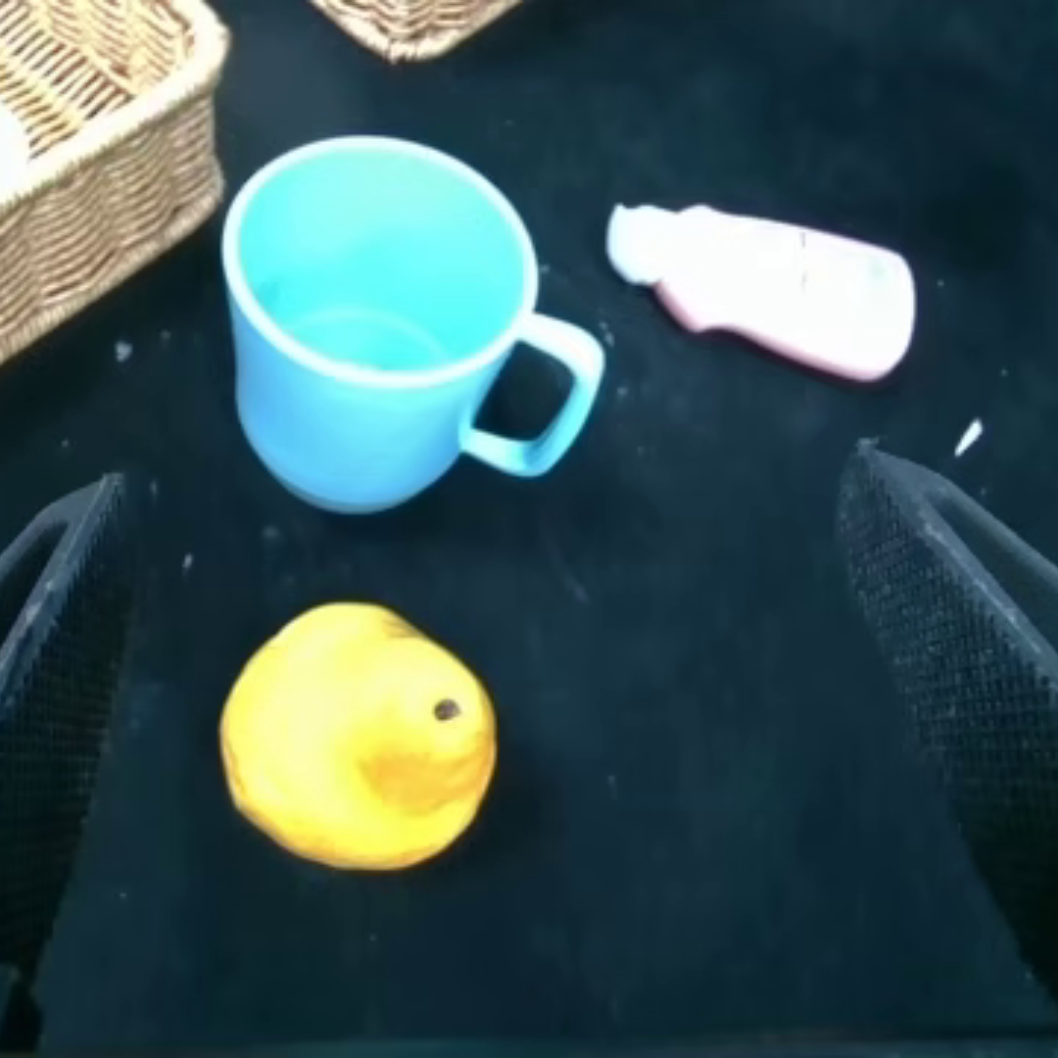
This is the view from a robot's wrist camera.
- Find the true width of the fruit.
- 2.8 inches
- Need the farther of the mug and the fruit from the camera.
- the mug
- I'd like to know the distance between the fruit located at x=357, y=733 and the mug located at x=374, y=318.
- 5.9 inches
